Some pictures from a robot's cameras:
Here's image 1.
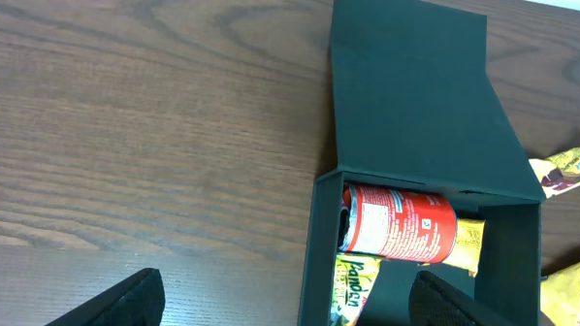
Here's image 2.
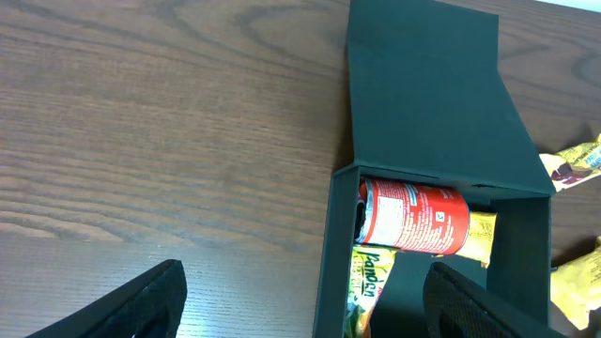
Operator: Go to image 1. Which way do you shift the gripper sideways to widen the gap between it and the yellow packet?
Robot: Left
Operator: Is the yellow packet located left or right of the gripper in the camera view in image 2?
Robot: Right
